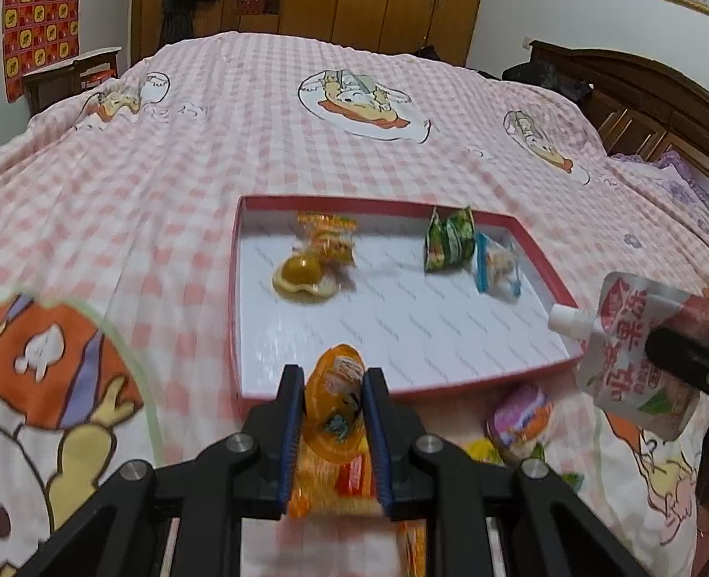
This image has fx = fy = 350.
Relative to the camera, is pixel [519, 25] nearer than pixel [585, 291]? Yes or no?
=> No
Now find how far pixel [519, 25] is from pixel [585, 291].
=> Roughly 255.8 centimeters
Based on this photo, what's the distance between pixel [209, 281] and pixel [58, 181]?
=> Roughly 27.4 centimeters
how much farther is pixel [58, 181] compared to pixel [70, 427]
=> Roughly 14.3 centimeters
Pixel [277, 439] nearer to the lens than pixel [108, 295]? Yes or no?
=> Yes
Say the depth of pixel [209, 281].
=> Roughly 23.3 centimeters
